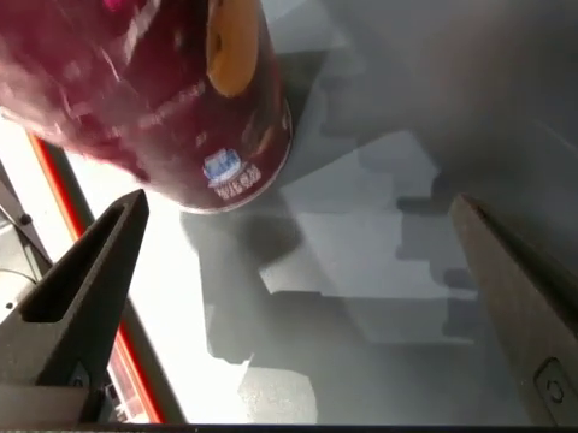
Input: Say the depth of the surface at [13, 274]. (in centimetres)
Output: Approximately 32.8 centimetres
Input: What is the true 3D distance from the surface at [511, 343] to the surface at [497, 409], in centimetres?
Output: Approximately 6.8 centimetres
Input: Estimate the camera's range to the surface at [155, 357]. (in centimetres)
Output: Approximately 15.7 centimetres
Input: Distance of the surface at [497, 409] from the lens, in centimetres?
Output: Approximately 14.3 centimetres
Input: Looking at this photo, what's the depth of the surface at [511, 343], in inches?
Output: Approximately 3.7 inches
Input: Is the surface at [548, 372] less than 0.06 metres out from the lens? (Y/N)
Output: N
